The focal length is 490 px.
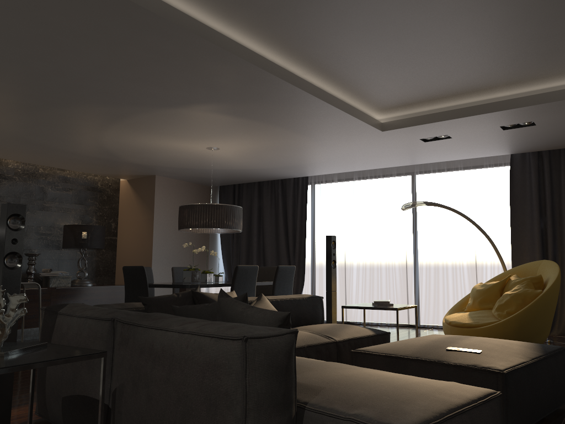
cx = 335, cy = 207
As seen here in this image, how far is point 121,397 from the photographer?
2189mm

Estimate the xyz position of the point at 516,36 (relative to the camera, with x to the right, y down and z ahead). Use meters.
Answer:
(1.40, -1.32, 3.75)

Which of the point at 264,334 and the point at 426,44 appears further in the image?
the point at 426,44

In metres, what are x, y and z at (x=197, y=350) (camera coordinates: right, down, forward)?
(-0.54, 0.56, 1.88)

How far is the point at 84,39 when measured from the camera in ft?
11.0

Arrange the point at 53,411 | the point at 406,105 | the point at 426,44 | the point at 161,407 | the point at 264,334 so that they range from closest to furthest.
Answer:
the point at 264,334, the point at 161,407, the point at 53,411, the point at 426,44, the point at 406,105

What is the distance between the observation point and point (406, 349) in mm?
3070

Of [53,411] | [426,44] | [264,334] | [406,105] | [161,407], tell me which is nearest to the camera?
[264,334]

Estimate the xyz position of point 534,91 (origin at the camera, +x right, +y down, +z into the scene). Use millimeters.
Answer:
(2005, -1168, 4900)

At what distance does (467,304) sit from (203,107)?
374cm

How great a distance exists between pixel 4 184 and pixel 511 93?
698cm

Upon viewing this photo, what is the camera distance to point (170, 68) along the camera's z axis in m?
3.84

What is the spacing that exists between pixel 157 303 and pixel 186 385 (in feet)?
5.34

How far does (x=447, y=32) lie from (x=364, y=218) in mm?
4846

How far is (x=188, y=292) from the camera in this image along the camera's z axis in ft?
11.7

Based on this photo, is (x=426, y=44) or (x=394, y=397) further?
(x=426, y=44)

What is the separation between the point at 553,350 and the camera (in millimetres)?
3128

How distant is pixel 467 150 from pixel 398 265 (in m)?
2.29

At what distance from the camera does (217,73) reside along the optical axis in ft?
13.0

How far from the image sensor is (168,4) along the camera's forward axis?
3.12 m

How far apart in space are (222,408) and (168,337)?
48cm

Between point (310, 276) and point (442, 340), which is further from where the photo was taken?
point (310, 276)

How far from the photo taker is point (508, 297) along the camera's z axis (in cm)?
482
